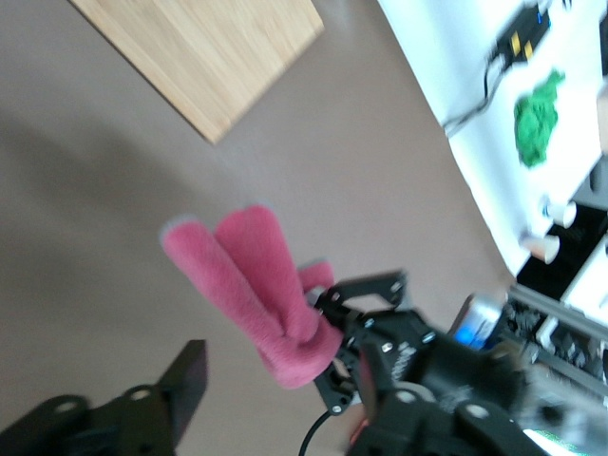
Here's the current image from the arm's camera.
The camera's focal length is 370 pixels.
Along the viewing direction, how far away is the cloth at (255, 286)? Measure in centimetres. Answer: 22.4 cm
For this image, determine the depth of pixel (85, 436). Measure in centimetres. Answer: 10.1 cm
Estimate depth: pixel (31, 377). Measure in centimetres. Answer: 47.2 cm
does the camera sit more than 50 cm from pixel (382, 238) Answer: yes
Can you tell me which is farther away, pixel (313, 133) or pixel (246, 255)? Answer: pixel (313, 133)
